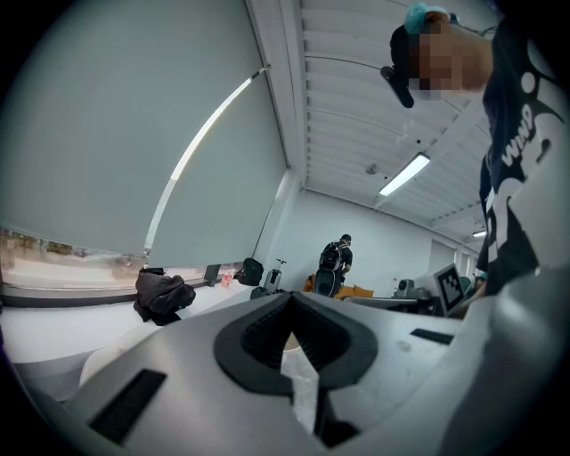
### Which object lies further away from the lens, the spot at (248, 283) or the spot at (277, 207)? Reply in plain English.
Of the spot at (248, 283) and the spot at (277, 207), the one sitting further away is the spot at (277, 207).

### Which is closest to the camera between the spot at (291, 142) and the spot at (317, 199)? Reply in plain English.
Looking at the spot at (291, 142) and the spot at (317, 199), what sits nearer the lens is the spot at (291, 142).

### how far away is the spot at (354, 272) from the camera in this shot
Reply in plain English.
The camera depth at the spot at (354, 272) is 2.88 metres.

### Estimate the distance from the camera to the spot at (316, 235). Reply in plain English.
The distance from the camera to the spot at (316, 235) comes out to 3.16 metres.

### Guess how far the spot at (293, 191) is from the lens. Reply in plain English.
The distance from the camera to the spot at (293, 191) is 2.68 metres.

### how far between the spot at (354, 272) and the spot at (248, 283)
Reply in plain English.
The Euclidean distance from the spot at (354, 272) to the spot at (248, 283) measures 2.41 metres.

### Using depth, how far is the spot at (291, 142) from the spot at (277, 207)? Reply in plain English.
distance from the spot at (291, 142) to the spot at (277, 207) is roughly 1.12 metres

